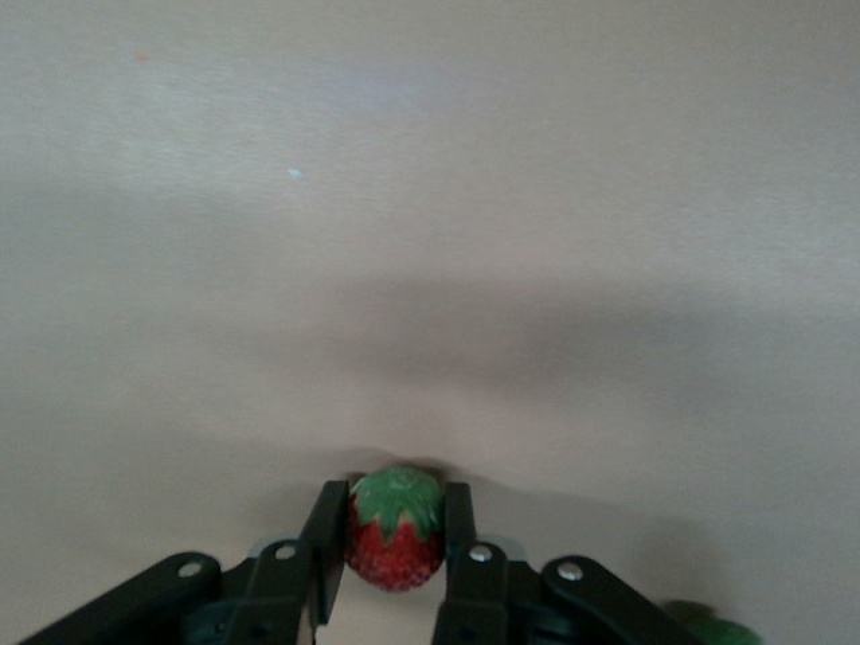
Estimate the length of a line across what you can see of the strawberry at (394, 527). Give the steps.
Real size ≈ 3.2 cm
Edge pixels: (394, 468), (394, 590)
Size in pixels = 590 - 468 = 122 px
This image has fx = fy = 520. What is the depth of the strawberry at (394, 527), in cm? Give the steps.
Depth = focal length · real size / size in pixels = 520 · 3.2 / 122 = 13.6 cm
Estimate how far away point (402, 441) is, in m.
0.161
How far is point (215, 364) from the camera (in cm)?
15.8
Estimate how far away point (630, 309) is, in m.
0.152
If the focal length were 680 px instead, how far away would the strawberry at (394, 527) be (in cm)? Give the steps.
Depth = focal length · real size / size in pixels = 680 · 3.2 / 122 = 17.8 cm
